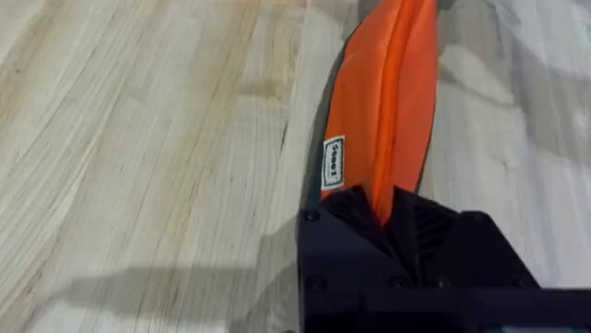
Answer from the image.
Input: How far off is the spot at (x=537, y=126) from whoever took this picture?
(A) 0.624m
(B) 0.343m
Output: B
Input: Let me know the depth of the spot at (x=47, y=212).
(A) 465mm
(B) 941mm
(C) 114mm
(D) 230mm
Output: D
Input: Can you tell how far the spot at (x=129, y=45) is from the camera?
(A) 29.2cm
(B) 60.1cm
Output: A
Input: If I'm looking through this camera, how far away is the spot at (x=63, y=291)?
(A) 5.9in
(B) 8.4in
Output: B
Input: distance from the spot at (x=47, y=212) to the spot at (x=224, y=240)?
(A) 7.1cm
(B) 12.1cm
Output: B
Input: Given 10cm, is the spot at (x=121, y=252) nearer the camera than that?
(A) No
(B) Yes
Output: A
